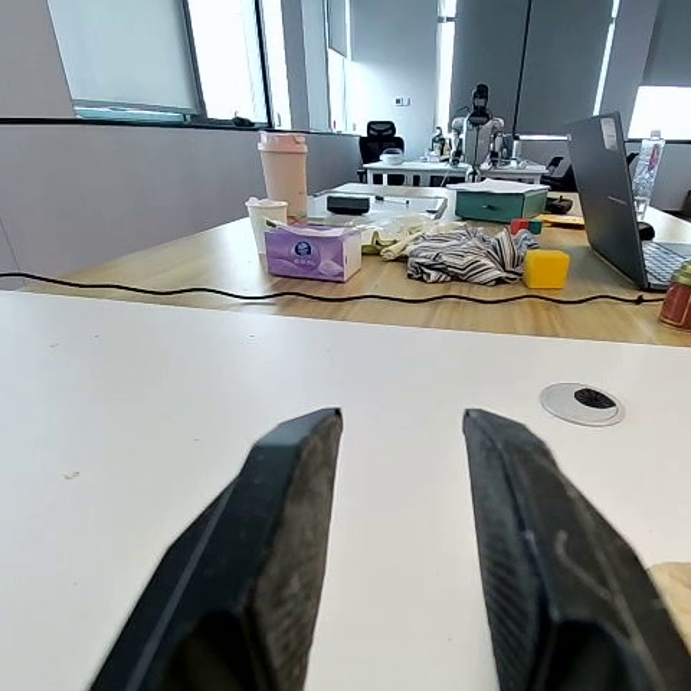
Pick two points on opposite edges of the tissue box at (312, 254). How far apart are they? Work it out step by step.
Physical size ~ 7.1 cm
Edge pixels: (311, 279), (314, 228)
Apparent size = sqrt((314 - 311)**2 + (279 - 228)**2) = 51 px
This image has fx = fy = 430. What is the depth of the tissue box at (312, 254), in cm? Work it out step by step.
Distance from the camera = focal length * physical size / apparent size = 430 * 7.1 / 51 = 59.9 cm
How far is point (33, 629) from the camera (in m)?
0.178
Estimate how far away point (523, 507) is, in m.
0.064
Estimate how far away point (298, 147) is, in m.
0.872
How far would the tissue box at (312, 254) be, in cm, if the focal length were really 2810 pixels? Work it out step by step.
Distance from the camera = focal length * physical size / apparent size = 2810 * 7.1 / 51 = 391.2 cm
